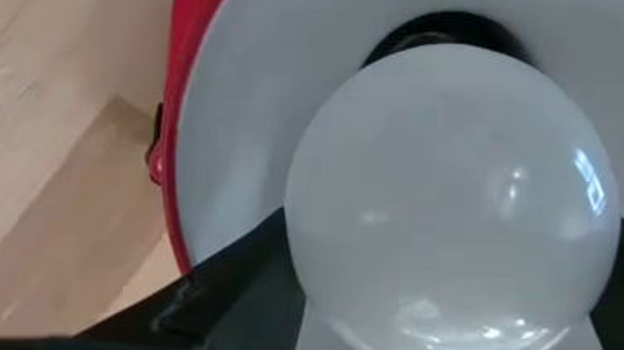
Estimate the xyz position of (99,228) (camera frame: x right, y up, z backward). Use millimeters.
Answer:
(-77, -19, -211)

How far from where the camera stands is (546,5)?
119 millimetres

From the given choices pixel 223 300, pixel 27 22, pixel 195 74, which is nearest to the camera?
pixel 223 300

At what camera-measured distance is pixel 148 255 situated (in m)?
0.219

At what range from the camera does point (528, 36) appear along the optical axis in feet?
0.416

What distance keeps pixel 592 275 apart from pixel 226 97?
7.9cm

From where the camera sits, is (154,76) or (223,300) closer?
(223,300)

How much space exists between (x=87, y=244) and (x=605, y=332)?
182mm

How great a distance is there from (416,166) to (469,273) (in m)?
0.018

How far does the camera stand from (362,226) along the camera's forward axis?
8.1 cm

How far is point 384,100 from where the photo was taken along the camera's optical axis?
8.0cm

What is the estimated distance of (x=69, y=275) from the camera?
21.4 centimetres

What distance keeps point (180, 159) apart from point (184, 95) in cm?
1.4

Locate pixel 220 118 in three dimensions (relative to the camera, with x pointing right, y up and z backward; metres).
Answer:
(-0.019, 0.012, -0.117)

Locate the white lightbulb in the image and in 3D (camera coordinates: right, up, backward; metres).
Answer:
(452, 218), at (0.021, -0.006, -0.077)

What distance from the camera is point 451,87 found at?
0.077 metres

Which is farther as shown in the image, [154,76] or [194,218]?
[154,76]

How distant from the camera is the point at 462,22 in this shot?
0.421ft
